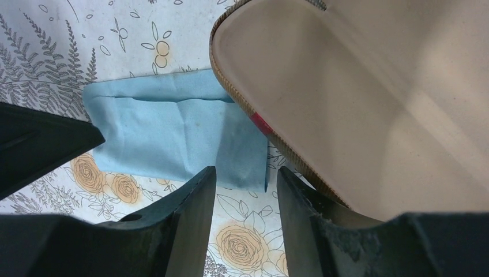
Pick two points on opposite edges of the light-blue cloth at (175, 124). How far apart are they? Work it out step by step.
Physical span ≈ 7.6 cm
Edges: (170, 179), (181, 73)
Span in pixels = sqrt((181 - 170)^2 + (179 - 73)^2) = 107 px
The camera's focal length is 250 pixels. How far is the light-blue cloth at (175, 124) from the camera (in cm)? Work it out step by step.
Distance from the camera = focal length * physical span / span in pixels = 250 * 7.6 / 107 = 17.8 cm
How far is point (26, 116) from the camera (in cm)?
14.1
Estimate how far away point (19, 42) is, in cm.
19.7
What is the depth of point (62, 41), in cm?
18.2
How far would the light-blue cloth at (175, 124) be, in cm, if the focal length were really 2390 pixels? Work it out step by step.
Distance from the camera = focal length * physical span / span in pixels = 2390 * 7.6 / 107 = 169.8 cm
